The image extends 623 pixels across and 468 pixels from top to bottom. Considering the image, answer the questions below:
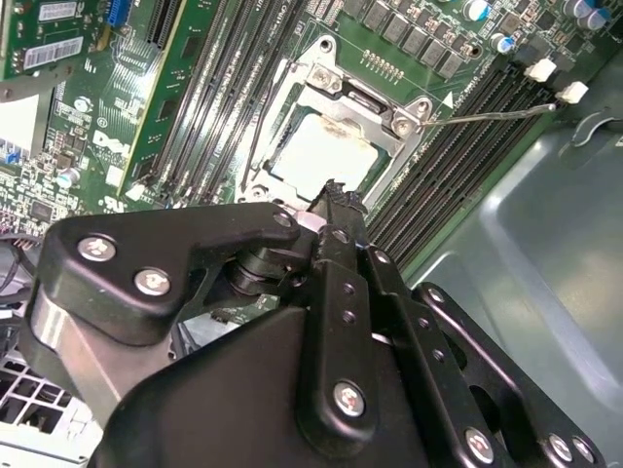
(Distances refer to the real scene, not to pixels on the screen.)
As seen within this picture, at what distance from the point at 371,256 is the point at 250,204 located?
0.04 metres

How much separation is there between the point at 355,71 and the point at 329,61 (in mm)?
13

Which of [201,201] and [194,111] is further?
[201,201]

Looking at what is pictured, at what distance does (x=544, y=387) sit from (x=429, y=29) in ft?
0.51

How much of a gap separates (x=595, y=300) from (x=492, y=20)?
0.12 m

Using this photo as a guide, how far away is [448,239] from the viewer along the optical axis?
23.3cm

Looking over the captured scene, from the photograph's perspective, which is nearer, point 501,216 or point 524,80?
point 524,80

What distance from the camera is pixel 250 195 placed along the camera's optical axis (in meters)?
0.21

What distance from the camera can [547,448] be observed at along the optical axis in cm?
7.7

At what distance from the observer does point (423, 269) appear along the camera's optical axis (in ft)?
0.80

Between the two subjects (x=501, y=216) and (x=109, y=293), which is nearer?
(x=109, y=293)

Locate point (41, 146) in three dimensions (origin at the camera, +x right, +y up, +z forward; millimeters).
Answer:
(-143, 46, 204)

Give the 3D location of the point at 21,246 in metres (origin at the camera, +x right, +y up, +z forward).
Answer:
(-0.185, -0.009, 0.245)

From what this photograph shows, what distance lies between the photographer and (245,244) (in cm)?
9.9

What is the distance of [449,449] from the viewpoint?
0.06 metres

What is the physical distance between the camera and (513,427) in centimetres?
8.7

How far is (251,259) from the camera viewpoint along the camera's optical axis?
0.10 meters

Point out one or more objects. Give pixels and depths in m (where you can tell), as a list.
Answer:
- little white clips (542, 71): 0.164 m
- thin wire lever (487, 115)
